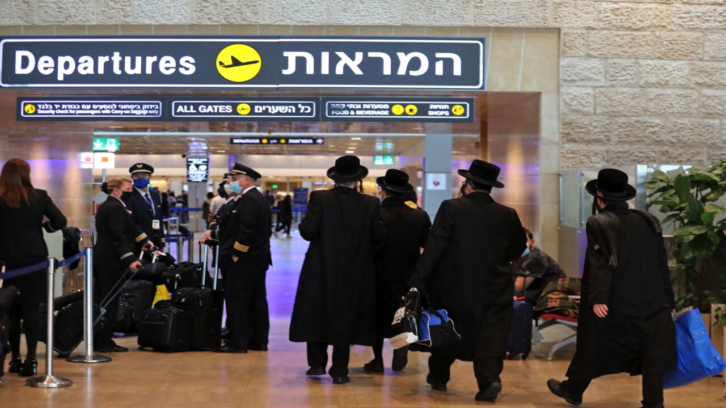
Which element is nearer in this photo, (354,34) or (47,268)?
(47,268)

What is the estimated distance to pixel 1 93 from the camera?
884 cm

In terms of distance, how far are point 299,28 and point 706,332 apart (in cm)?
522

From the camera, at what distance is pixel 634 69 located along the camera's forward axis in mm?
8414

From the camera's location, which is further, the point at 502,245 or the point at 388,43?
the point at 388,43

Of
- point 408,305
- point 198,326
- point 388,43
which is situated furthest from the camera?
point 388,43

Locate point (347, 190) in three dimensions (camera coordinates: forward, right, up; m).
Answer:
(5.95, -0.11, 0.10)

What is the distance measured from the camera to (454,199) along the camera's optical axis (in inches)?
217

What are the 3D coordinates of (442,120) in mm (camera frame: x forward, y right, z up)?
(8523, 843, 885)

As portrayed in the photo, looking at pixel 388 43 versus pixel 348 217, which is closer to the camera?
pixel 348 217

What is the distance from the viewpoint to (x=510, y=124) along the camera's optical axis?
9.94 metres

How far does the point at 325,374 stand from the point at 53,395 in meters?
1.96

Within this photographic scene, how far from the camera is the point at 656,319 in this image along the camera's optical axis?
493cm

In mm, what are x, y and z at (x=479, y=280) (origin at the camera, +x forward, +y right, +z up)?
(5312, 774, -510)

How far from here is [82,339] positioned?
6578mm

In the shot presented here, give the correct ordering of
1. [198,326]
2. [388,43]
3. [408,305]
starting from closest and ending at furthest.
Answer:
[408,305], [198,326], [388,43]

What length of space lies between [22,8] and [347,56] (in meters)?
3.49

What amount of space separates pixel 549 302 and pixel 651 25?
337 centimetres

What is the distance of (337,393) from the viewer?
217 inches

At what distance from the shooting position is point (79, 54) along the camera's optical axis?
331 inches

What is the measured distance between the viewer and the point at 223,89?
8539 mm

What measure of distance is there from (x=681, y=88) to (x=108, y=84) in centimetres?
606

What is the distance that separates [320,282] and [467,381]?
136 centimetres
